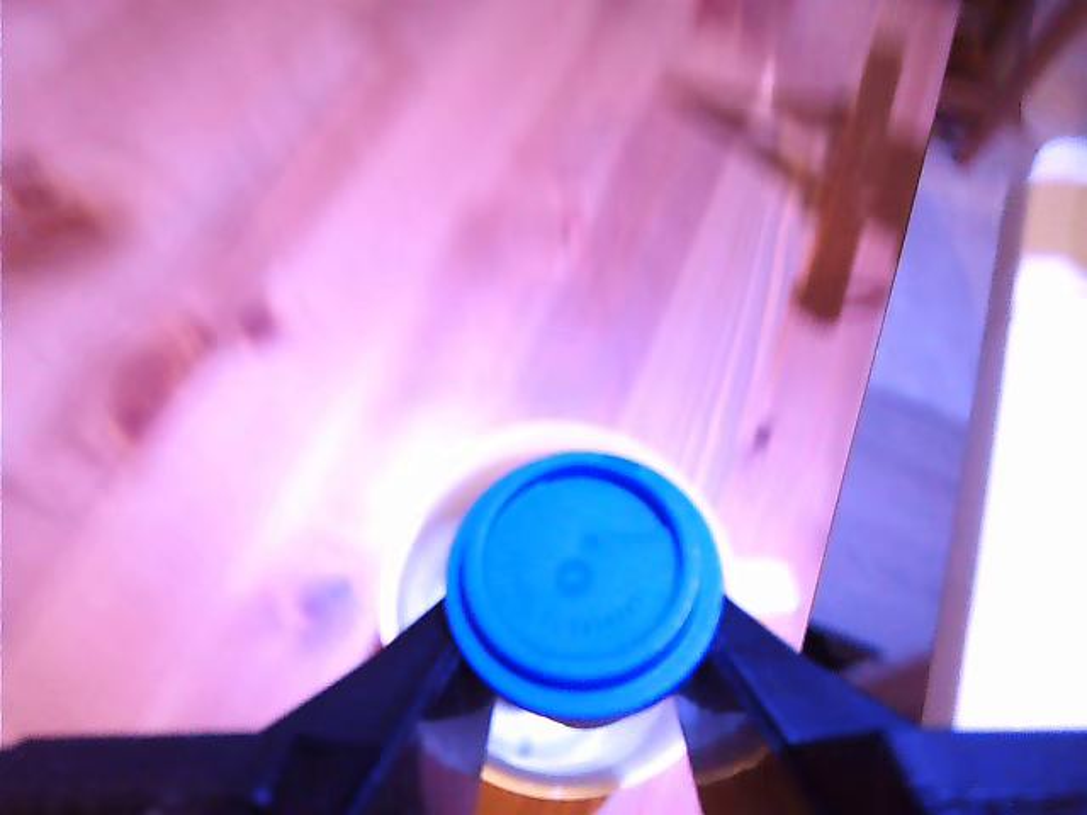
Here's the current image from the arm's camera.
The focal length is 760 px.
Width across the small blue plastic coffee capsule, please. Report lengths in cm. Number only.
3.3

